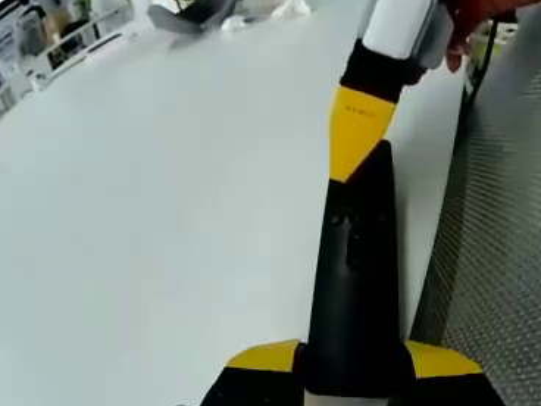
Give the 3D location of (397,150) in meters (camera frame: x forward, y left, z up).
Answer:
(0.192, -0.084, 0.035)

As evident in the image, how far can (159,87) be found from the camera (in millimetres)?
362

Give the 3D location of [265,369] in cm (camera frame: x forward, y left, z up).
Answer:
(8.7, 0.4, -5.1)

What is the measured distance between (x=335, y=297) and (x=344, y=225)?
0.034 metres

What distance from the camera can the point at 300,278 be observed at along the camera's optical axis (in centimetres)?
15.0

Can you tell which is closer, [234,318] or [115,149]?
[234,318]

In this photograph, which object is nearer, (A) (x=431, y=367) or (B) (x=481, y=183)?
(A) (x=431, y=367)

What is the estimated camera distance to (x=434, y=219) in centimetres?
15.1

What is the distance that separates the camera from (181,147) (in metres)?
0.252

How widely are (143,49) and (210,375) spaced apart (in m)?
0.606

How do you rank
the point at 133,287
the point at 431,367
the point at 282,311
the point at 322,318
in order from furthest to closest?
the point at 133,287
the point at 282,311
the point at 322,318
the point at 431,367

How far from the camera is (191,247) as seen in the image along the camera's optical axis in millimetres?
180

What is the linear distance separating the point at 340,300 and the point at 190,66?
14.56 inches

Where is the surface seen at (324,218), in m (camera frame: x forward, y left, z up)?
(0.149, -0.026, -0.008)

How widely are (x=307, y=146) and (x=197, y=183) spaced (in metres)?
0.082

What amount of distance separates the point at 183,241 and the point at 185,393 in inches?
3.49

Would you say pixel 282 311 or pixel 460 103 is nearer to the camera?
pixel 282 311

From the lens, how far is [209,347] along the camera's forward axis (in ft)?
0.451

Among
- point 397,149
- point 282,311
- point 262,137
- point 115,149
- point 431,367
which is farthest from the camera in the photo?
point 115,149

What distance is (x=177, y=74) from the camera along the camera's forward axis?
0.377m

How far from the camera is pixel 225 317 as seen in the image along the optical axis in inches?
5.76

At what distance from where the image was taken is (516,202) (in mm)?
124

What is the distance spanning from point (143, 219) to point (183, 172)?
1.86 inches
